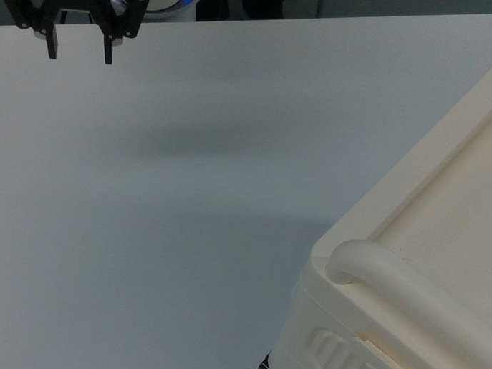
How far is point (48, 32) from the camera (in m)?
0.634
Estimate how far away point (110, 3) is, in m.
0.624
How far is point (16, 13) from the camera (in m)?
0.611
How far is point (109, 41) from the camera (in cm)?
64.6
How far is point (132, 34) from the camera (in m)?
0.634
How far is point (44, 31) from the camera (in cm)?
63.0
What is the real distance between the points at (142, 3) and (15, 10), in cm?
12.2
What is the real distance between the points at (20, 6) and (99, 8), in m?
0.075
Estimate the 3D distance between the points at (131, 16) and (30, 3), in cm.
10.3
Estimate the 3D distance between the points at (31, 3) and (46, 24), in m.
0.027
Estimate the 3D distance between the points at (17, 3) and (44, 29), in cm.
3.7
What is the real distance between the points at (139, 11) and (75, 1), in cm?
6.0
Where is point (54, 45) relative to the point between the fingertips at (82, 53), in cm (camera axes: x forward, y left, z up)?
-1.9, 2.4, 0.2
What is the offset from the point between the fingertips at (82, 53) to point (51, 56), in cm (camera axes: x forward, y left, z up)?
-1.1, 2.9, -0.7
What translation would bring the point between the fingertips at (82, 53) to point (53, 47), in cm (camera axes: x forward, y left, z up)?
-2.0, 2.6, 0.0
